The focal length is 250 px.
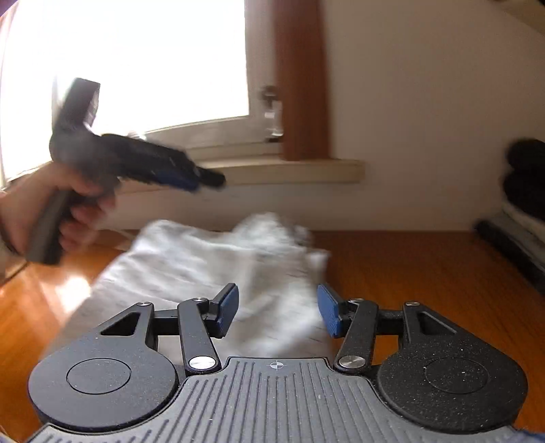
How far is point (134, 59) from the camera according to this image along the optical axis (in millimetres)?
410

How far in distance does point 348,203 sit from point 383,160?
0.080 meters

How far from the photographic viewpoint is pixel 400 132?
0.314 m

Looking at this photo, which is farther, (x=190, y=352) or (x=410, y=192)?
(x=410, y=192)

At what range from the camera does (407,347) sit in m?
0.061

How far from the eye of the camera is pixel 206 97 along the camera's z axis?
43.3 centimetres

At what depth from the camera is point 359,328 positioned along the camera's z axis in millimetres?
76

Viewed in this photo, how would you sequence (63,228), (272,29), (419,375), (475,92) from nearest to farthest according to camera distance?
(419,375)
(63,228)
(475,92)
(272,29)

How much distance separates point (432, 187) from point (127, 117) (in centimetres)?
61.8

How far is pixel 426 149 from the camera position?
12.39 inches

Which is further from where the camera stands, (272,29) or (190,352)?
(272,29)

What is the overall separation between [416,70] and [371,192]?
20.0cm

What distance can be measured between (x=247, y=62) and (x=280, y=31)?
0.279ft

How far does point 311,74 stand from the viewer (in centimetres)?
31.3

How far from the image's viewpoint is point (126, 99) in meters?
0.453

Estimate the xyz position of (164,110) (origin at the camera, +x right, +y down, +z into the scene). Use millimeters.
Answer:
(-241, -246, 457)

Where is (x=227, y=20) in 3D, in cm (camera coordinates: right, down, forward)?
(-9.8, -38.7, 35.6)
